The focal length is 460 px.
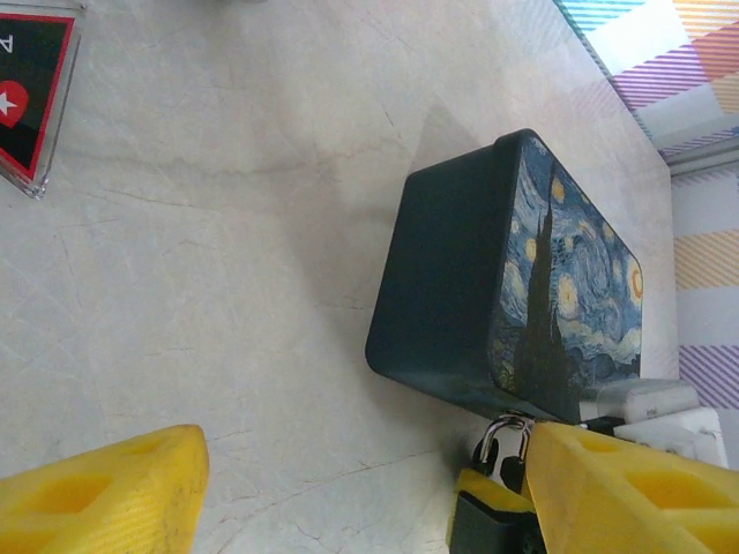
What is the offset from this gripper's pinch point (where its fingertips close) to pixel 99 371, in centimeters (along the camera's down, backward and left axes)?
(-0.4, -5.9, 8.9)

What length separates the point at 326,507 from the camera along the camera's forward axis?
0.678 ft

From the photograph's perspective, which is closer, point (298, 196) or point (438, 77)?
point (298, 196)

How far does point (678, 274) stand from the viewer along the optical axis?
0.71 m

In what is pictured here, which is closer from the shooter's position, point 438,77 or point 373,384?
point 373,384

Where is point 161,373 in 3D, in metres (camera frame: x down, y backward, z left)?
(0.035, -0.165, 0.074)

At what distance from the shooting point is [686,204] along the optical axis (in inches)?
28.61

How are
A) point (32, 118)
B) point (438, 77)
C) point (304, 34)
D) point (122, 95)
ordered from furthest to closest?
point (438, 77) > point (304, 34) > point (122, 95) > point (32, 118)

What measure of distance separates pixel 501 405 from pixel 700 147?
2.324ft

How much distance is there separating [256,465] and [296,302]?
0.232 feet

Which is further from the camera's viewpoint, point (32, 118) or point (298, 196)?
point (298, 196)

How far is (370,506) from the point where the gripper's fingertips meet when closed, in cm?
15.3

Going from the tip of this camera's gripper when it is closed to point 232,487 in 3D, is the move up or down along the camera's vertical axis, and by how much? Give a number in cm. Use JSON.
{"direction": "down", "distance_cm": 4.8}

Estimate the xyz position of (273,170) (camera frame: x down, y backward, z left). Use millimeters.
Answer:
(-49, -206, 41)

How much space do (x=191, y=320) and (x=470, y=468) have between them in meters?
0.18

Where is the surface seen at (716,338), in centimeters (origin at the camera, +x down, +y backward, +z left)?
(8.8, -65.2, -51.4)

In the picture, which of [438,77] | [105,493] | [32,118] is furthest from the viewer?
[438,77]

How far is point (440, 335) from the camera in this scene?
0.20 m

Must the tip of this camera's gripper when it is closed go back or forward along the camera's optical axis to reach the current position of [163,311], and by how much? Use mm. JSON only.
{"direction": "forward", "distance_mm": 75}

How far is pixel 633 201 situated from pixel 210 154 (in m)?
0.55

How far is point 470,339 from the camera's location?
187mm

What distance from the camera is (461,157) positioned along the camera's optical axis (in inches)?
9.52

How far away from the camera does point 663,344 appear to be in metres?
0.58

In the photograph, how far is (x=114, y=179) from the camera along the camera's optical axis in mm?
160

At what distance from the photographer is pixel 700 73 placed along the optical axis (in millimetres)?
566

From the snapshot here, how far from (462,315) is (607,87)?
49.9 cm

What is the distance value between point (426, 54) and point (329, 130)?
114mm
